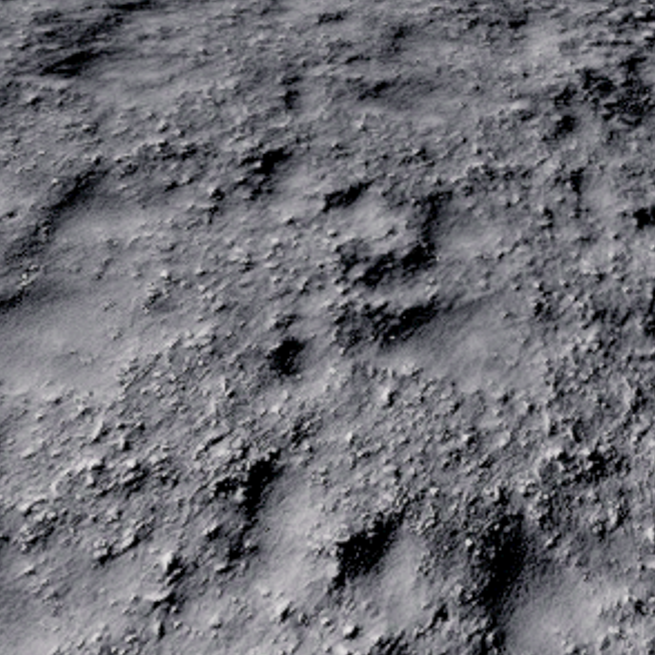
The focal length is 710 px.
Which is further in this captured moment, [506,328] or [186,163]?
[186,163]

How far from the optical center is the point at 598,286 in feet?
26.8

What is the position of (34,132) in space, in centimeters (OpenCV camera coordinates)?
(-344, -237, 869)

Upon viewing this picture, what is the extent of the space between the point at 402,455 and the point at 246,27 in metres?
7.07

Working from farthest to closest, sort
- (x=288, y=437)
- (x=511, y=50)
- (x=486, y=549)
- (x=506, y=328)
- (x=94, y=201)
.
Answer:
(x=511, y=50), (x=94, y=201), (x=506, y=328), (x=288, y=437), (x=486, y=549)

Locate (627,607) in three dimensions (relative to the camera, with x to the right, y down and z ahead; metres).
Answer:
(2.50, 2.27, 6.08)

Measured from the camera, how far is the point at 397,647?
5.81 meters

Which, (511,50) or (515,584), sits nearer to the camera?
(515,584)

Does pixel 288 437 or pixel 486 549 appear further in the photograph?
pixel 288 437

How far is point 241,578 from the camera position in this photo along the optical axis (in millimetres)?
6025

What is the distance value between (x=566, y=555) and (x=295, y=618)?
2322mm

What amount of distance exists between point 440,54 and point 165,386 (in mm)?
6875

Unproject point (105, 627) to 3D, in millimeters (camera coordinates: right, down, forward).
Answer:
(-1533, 2072, 5775)

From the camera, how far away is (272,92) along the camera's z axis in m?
9.62

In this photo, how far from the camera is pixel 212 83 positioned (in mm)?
9585

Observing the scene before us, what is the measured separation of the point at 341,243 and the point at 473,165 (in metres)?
2.37

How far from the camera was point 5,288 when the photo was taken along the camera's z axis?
741cm

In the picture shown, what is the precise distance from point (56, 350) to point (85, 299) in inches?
24.2

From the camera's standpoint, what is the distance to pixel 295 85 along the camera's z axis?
9.76m

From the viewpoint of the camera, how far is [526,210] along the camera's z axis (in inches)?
346

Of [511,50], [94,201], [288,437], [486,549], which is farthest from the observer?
[511,50]

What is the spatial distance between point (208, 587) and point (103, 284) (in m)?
3.18

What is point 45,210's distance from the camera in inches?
316
